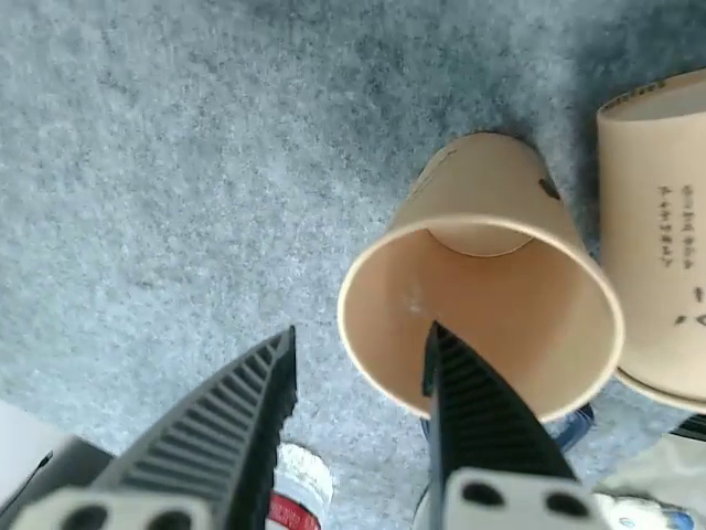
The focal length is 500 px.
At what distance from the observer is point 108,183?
11.34 inches

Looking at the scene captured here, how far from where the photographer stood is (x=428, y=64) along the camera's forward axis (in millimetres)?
198

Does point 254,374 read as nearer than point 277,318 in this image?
Yes

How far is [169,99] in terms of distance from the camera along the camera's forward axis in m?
0.24

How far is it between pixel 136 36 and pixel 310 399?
22.5 cm

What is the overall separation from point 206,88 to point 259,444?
0.19 meters

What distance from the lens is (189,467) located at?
85 millimetres

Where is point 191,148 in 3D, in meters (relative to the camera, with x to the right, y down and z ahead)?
(-0.077, -0.057, 0.257)

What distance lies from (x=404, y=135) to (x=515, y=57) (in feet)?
0.17

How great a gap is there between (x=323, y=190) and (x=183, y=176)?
79mm

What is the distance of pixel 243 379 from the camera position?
10.7cm

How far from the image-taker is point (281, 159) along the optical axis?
245mm

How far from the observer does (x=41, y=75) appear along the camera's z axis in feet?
0.86

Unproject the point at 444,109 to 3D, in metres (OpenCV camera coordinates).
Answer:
(0.041, -0.062, 0.206)

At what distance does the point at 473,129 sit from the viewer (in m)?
0.21

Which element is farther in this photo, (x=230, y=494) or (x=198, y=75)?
(x=198, y=75)

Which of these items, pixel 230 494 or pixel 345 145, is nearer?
pixel 230 494

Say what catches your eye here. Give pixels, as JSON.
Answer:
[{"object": "tipped paper cup", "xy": [484, 299]}]
